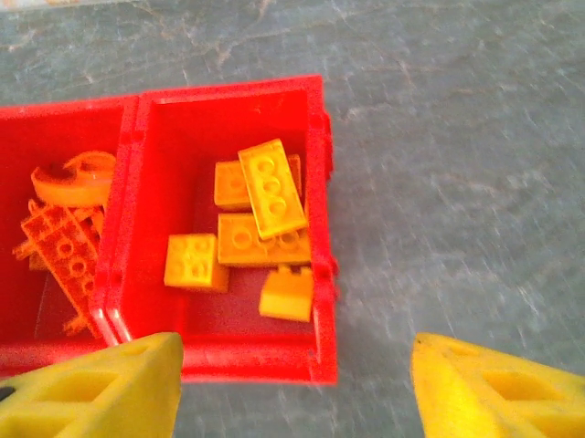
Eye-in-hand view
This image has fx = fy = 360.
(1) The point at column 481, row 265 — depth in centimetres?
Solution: Approximately 24.4 cm
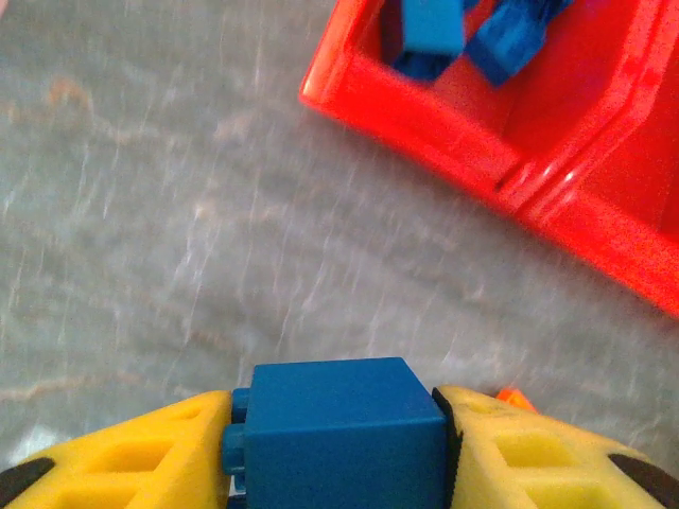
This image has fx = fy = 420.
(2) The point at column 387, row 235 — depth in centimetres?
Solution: Approximately 22.1 cm
